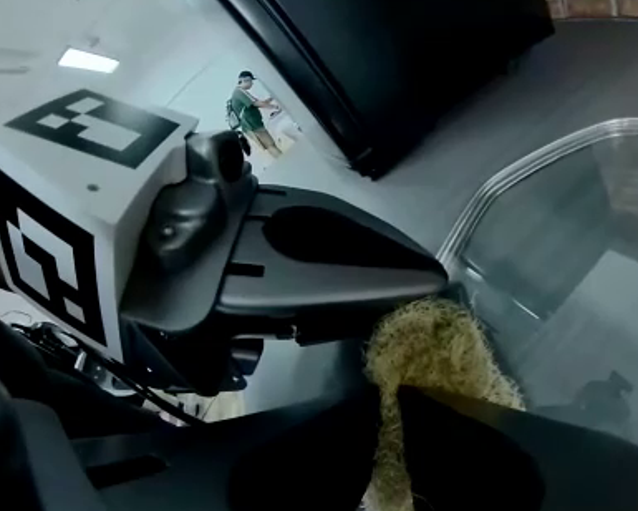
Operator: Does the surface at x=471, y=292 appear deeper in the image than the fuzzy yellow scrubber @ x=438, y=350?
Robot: yes
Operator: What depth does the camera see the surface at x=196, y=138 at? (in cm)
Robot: around 10.2 cm
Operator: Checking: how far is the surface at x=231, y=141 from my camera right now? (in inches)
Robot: around 4.3 in
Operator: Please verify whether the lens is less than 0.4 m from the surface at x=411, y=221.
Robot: yes
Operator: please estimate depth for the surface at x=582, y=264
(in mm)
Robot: around 82 mm
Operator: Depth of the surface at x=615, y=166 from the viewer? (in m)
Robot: around 0.086 m
